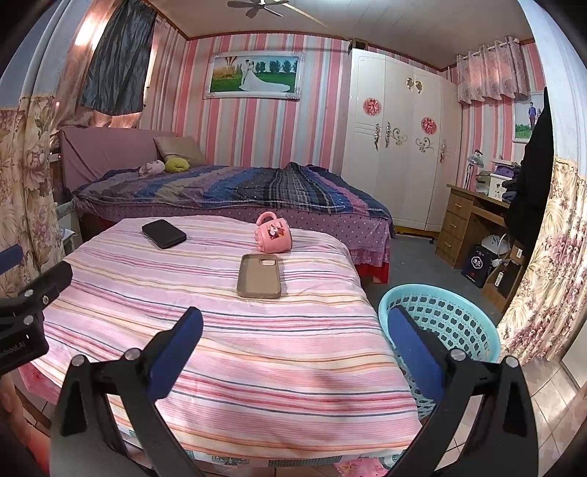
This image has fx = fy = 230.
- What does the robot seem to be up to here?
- Possibly tidying table items into a basket
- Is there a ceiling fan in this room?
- Yes, there is.
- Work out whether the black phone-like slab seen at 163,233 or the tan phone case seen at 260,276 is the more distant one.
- the black phone-like slab
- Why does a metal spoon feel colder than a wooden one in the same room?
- Metal conducts heat away from your hand faster than wood does.
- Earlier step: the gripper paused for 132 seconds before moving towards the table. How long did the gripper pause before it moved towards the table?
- It paused for 132 seconds.
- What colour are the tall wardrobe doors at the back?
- White
